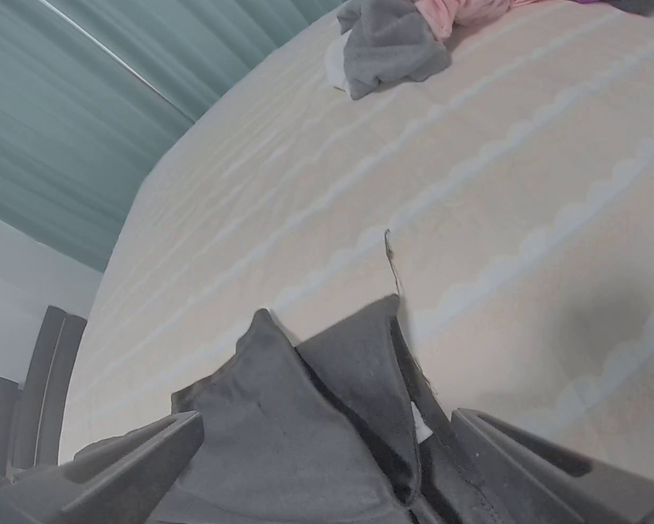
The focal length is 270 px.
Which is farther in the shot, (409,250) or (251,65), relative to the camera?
(251,65)

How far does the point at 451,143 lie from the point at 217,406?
0.287 m

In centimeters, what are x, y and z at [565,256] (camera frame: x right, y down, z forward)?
(13.0, -0.5, 12.0)

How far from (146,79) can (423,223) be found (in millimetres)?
1587

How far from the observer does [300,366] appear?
17.0 centimetres

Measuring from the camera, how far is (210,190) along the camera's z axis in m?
0.458

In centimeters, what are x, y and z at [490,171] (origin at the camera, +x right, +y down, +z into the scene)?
(11.4, -6.4, 17.0)

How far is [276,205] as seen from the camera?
0.300 metres

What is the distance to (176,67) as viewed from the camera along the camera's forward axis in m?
1.066

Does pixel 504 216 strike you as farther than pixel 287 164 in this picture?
No

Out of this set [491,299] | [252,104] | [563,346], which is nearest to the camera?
[563,346]

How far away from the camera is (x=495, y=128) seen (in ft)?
0.600

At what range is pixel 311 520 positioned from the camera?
0.372 ft

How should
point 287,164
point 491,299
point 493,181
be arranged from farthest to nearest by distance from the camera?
point 287,164
point 493,181
point 491,299

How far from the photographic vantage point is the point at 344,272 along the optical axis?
20.2 centimetres

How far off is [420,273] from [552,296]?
7.7 cm

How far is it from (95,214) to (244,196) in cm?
203.3

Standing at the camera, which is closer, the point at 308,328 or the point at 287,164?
the point at 308,328

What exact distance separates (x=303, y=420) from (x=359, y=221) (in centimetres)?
15.1

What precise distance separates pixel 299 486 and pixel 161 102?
1667mm

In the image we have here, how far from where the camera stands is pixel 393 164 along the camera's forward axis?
0.743ft

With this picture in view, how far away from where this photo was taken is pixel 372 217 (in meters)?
0.212

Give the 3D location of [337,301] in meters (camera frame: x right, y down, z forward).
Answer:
(0.008, 0.028, 0.192)
